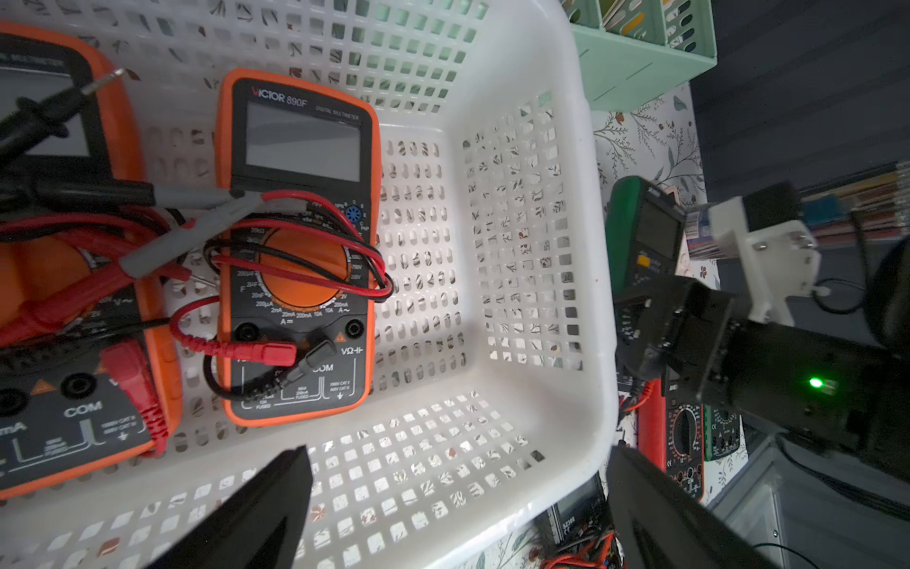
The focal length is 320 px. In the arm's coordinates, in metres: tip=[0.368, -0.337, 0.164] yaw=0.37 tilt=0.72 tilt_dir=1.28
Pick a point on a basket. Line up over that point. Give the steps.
Basket: pixel (481, 427)
Where the gripper would land: (370, 390)
Offset right in the picture ≈ 0.070 m
Offset up in the picture ≈ -0.028 m
Picture right, in the arm's axes = (cos(yaw), sin(yaw)) = (cos(0.37), sin(0.37)) = (0.932, 0.362)
Picture up, in the arm's axes = (-sin(yaw), cos(yaw)) = (-0.362, 0.932)
Move = offset right × picture right + offset up × picture up = 0.070 × (0.932, 0.362) + (-0.028) × (-0.362, 0.932) = (0.075, -0.001) m
New position = tip + move = (0.368, -0.337) + (0.075, -0.001) = (0.443, -0.338) m
Length of the move = √(0.075² + (-0.001)²) = 0.075 m
Already lined up (within 0.02 m)? 0.075 ≥ 0.02, so no
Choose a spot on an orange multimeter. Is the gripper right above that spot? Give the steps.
Orange multimeter: pixel (295, 133)
Where the gripper would land: (370, 390)
Offset right in the picture ≈ -0.044 m
Offset up in the picture ≈ 0.132 m
Picture right, in the arm's axes = (cos(yaw), sin(yaw)) = (cos(0.37), sin(0.37)) = (0.932, 0.362)
Picture up, in the arm's axes = (-sin(yaw), cos(yaw)) = (-0.362, 0.932)
Move = offset right × picture right + offset up × picture up = -0.044 × (0.932, 0.362) + 0.132 × (-0.362, 0.932) = (-0.089, 0.107) m
New position = tip + move = (0.368, -0.337) + (-0.089, 0.107) = (0.279, -0.230) m
Length of the move = √((-0.089)² + 0.107²) = 0.139 m
Lined up (within 0.02 m)? 0.139 ≥ 0.02, so no
